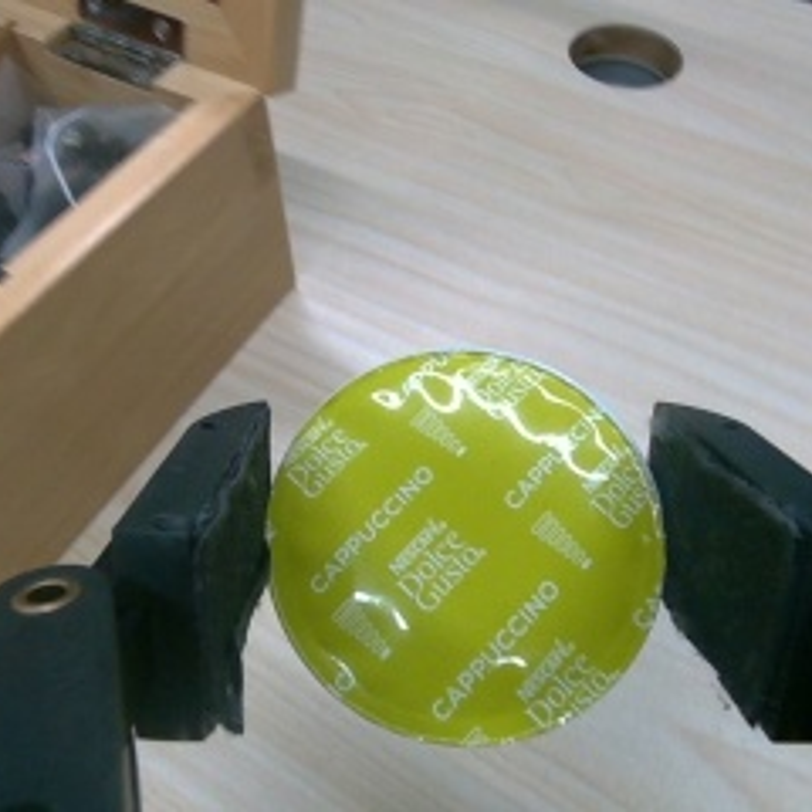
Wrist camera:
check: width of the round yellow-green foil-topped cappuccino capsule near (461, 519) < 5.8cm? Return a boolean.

true

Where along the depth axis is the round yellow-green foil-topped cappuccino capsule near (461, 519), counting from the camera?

The round yellow-green foil-topped cappuccino capsule near (461, 519) sits about 3.2in away.

